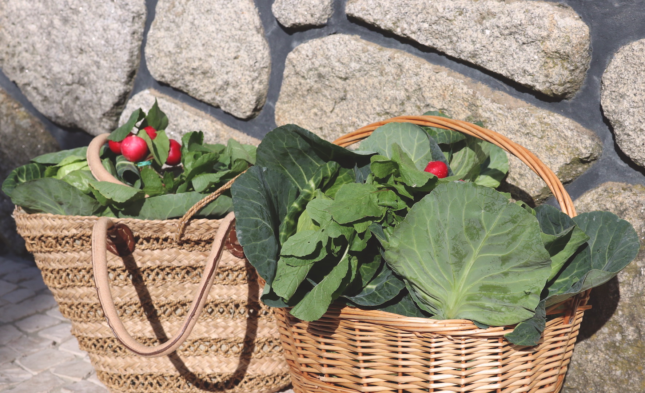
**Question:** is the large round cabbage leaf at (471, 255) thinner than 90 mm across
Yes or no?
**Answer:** No

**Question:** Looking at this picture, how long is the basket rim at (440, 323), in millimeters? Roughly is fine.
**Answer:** Approx. 404 mm

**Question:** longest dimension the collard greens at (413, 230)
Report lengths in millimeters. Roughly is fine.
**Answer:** Approx. 561 mm

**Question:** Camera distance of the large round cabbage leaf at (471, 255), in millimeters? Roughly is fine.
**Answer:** Approx. 830 mm

